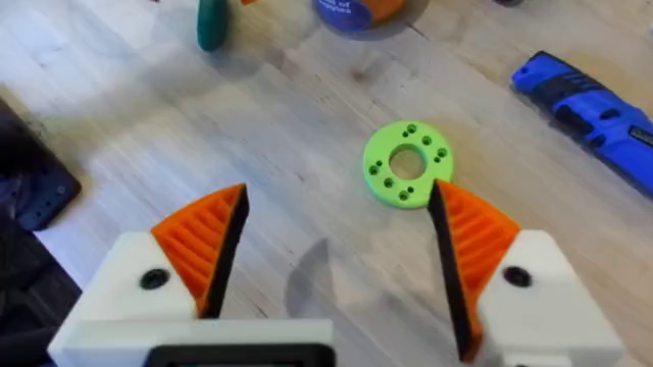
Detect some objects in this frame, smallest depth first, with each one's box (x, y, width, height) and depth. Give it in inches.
- blue power tool: [512, 51, 141, 146]; 13.1 in
- green plastic ring: [362, 120, 91, 89]; 14.6 in
- black plastic device: [0, 100, 81, 130]; 16.2 in
- dark green handle: [197, 0, 32, 52]; 16.3 in

